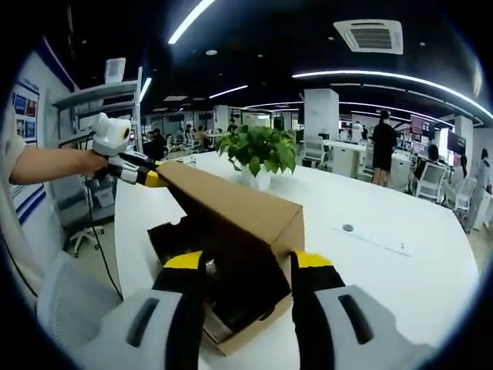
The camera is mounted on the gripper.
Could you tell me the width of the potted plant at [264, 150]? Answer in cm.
26.0
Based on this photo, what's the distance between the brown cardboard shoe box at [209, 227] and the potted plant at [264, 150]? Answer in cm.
40.5
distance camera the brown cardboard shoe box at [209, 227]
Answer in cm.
37.9
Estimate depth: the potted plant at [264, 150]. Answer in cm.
66.1
